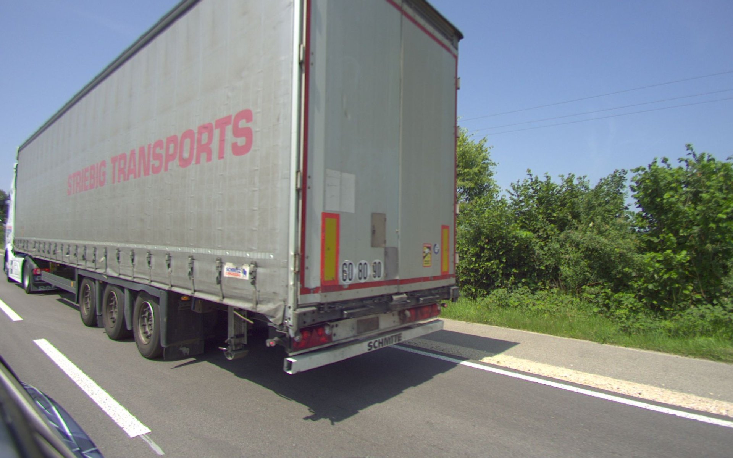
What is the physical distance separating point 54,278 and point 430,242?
987 cm

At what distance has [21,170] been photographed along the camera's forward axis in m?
10.9

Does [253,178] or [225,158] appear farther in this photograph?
[225,158]

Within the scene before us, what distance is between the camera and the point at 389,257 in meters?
2.13

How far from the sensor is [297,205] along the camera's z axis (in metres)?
2.62

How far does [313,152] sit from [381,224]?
832mm

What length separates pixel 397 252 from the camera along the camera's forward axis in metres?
2.15

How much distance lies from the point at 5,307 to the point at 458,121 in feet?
34.8

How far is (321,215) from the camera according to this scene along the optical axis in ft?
8.60

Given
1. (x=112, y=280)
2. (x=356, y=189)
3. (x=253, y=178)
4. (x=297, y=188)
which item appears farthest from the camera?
(x=112, y=280)

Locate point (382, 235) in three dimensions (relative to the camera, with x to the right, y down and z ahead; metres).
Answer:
(0.13, 0.04, 2.23)

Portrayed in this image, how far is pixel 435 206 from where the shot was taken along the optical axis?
2.00 m

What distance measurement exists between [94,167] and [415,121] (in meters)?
6.10

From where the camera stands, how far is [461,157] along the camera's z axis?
193 cm

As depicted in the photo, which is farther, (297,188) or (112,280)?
(112,280)

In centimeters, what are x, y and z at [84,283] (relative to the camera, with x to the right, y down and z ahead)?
(-549, 108, 758)

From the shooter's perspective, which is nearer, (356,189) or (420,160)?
(420,160)

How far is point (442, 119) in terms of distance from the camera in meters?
1.99

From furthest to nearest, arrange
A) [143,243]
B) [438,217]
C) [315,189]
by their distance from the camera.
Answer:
[143,243] > [315,189] > [438,217]

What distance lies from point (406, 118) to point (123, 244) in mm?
4578

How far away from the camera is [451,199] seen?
6.44ft

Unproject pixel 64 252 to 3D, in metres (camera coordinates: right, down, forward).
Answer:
(-5.61, 0.46, 7.22)

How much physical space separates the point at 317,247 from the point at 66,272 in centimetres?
855
